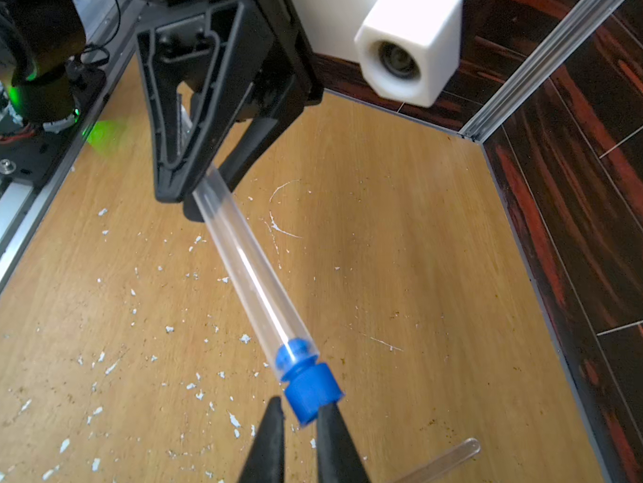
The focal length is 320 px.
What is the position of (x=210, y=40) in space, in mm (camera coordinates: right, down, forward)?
(-48, -80, 129)

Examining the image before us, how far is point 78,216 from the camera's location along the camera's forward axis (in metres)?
0.340

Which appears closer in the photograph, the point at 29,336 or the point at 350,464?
the point at 350,464

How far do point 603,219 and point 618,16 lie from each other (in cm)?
30.5

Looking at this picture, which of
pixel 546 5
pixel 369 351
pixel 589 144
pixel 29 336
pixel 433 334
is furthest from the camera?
pixel 546 5

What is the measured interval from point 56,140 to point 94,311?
213mm

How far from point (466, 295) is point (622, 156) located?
28.5 centimetres

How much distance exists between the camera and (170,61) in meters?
0.140

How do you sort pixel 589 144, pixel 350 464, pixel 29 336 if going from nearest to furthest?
pixel 350 464
pixel 29 336
pixel 589 144

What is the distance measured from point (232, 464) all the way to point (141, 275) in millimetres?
200

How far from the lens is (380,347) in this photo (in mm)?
407

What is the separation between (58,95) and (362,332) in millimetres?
448

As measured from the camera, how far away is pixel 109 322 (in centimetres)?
30.2

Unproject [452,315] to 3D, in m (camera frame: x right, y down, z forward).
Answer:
(0.185, 0.098, 0.477)

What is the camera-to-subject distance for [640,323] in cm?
45.0

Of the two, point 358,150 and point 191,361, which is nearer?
point 191,361

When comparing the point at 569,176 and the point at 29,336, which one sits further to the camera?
the point at 569,176

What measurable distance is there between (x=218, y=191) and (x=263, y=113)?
0.156 feet

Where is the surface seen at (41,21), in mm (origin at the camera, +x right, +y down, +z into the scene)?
(-265, -193, 269)

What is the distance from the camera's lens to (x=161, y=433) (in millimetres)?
279

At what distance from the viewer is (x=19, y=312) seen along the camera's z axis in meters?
0.277

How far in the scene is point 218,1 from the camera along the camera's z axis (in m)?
0.127

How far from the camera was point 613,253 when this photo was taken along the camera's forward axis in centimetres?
48.9
